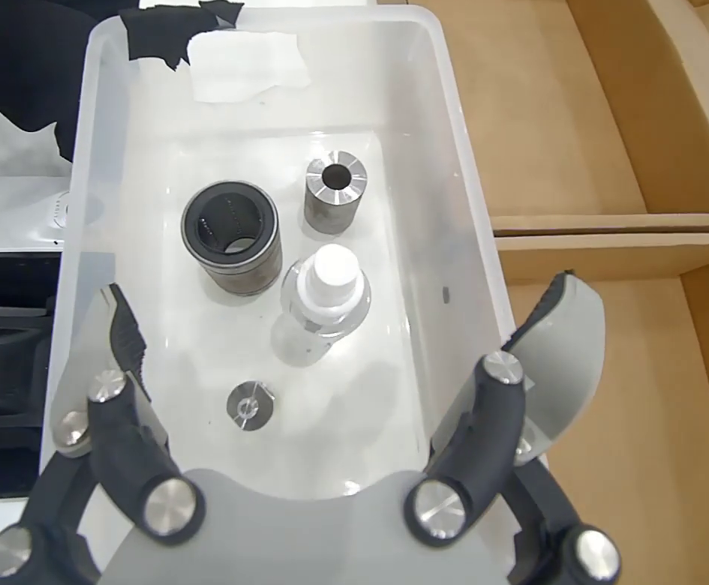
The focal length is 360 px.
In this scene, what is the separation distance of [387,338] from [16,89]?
51.3 centimetres

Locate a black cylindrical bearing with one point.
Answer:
[230,246]

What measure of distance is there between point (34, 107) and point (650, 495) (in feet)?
2.31

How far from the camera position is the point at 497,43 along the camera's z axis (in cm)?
31.7

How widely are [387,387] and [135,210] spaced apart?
216 millimetres

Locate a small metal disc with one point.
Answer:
(250, 406)

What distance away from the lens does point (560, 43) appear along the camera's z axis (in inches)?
12.92

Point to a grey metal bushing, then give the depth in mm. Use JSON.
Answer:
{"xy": [336, 192], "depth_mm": 213}

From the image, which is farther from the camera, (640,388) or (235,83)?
(640,388)

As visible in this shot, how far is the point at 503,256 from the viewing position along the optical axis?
0.683 feet

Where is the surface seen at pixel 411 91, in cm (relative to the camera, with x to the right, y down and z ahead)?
(3.6, -13.0, 22.4)

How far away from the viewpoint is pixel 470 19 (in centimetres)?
32.0

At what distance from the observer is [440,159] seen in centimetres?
19.7

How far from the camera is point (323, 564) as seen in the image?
5.5 cm

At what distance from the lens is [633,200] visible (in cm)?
29.7

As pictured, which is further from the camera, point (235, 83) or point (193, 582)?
point (235, 83)

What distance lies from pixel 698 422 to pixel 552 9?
0.39m

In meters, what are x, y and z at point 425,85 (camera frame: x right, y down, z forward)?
(0.041, -0.122, 0.205)

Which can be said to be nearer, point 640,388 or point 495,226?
point 495,226

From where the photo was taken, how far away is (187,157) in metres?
0.26

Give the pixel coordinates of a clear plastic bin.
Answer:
(454,128)
